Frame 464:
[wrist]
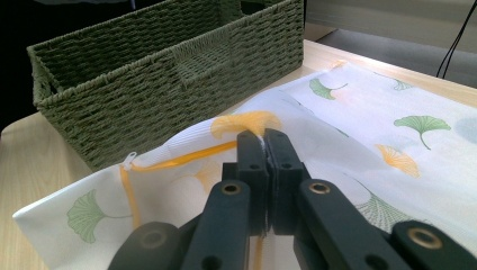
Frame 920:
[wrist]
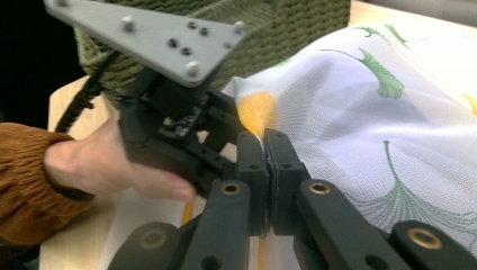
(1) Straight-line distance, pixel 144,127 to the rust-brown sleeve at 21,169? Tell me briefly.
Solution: Just about 128mm.
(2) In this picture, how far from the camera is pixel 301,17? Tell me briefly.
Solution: 339mm or so.
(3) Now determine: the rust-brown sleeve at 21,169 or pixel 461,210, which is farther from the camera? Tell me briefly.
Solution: The rust-brown sleeve at 21,169, by depth.
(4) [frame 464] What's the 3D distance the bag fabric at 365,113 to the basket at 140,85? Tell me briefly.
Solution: Close to 286mm.
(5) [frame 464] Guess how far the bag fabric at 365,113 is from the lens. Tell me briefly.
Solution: Close to 322mm.
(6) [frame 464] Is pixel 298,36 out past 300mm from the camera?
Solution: Yes.
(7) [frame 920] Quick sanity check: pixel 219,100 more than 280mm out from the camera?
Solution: No.
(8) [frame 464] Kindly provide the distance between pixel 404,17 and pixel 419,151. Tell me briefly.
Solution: Estimated: 1203mm.
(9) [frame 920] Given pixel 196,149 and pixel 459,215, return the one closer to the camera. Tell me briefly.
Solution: The closer one is pixel 459,215.
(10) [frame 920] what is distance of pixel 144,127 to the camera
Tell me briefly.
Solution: Looks like 143mm.
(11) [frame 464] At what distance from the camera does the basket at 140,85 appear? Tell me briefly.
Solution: I'd estimate 284mm.
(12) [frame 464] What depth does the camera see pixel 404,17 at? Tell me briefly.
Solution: 1141mm.
